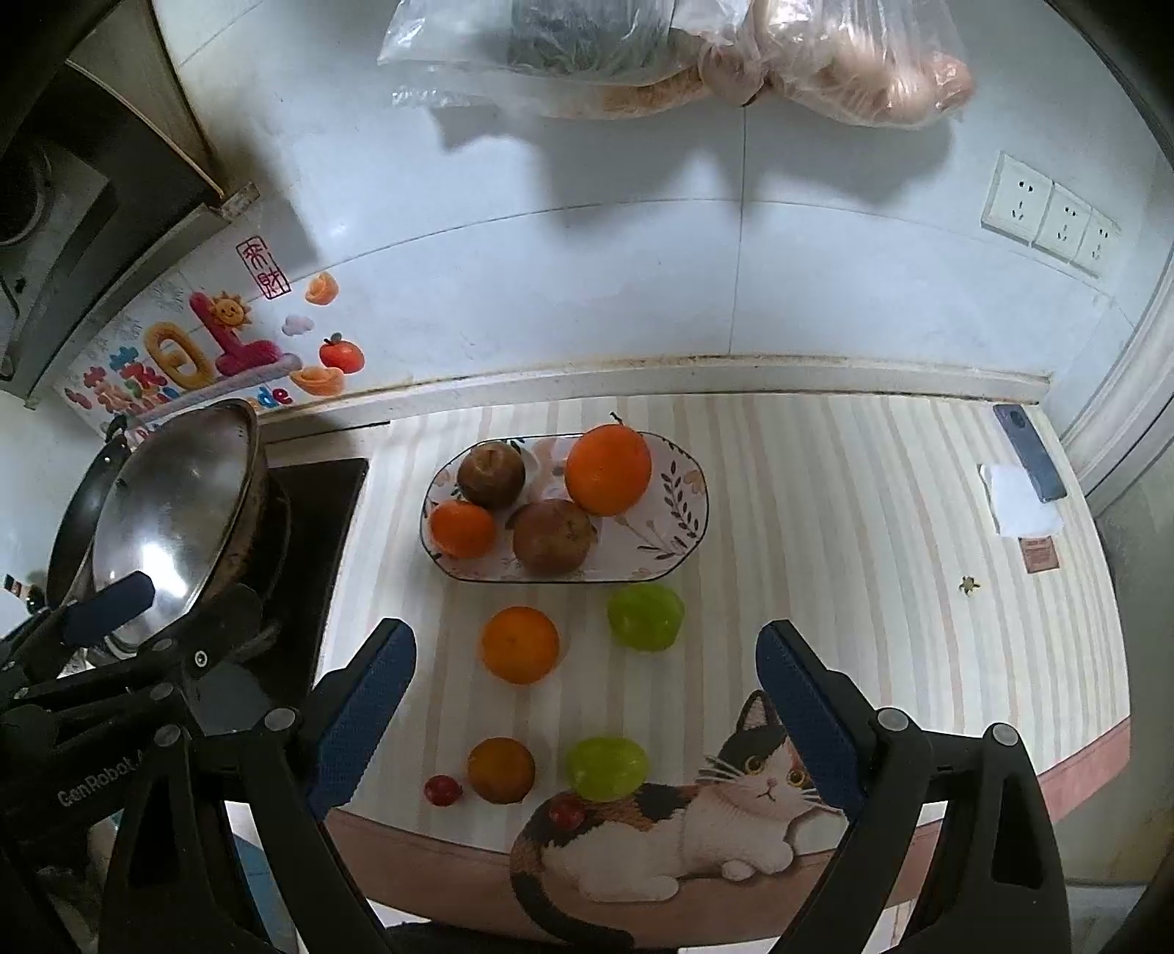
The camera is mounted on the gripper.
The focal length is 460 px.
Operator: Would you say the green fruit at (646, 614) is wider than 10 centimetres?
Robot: No
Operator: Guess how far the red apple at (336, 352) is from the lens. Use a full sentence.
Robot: From the viewpoint of this photo, the red apple at (336, 352) is 46.8 centimetres away.
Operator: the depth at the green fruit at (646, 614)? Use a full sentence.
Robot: The green fruit at (646, 614) is at a depth of 34.1 centimetres.
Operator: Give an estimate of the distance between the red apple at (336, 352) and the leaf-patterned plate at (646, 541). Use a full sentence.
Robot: The estimated distance from the leaf-patterned plate at (646, 541) to the red apple at (336, 352) is 42.0 centimetres.
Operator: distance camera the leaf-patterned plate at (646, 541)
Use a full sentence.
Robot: The camera is separated from the leaf-patterned plate at (646, 541) by 41.4 centimetres.
